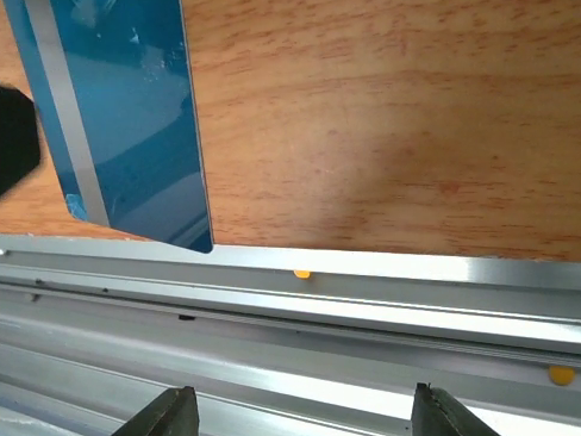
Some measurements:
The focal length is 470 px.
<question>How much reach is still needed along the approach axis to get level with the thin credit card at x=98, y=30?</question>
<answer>4.6 centimeters</answer>
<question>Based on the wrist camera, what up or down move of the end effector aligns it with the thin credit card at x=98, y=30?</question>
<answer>up: 7.1 centimeters</answer>
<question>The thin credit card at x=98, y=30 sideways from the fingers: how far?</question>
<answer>left: 4.8 centimeters</answer>
